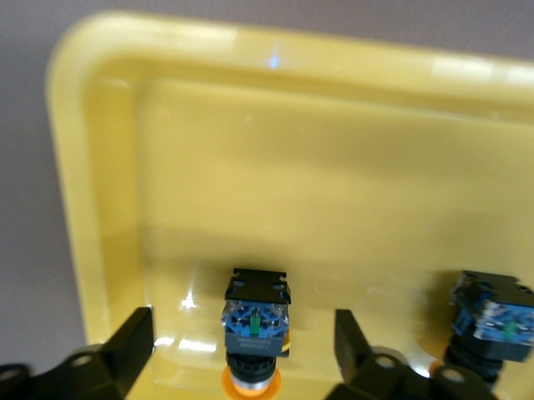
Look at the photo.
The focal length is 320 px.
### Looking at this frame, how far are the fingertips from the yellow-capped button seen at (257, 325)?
0.6 in

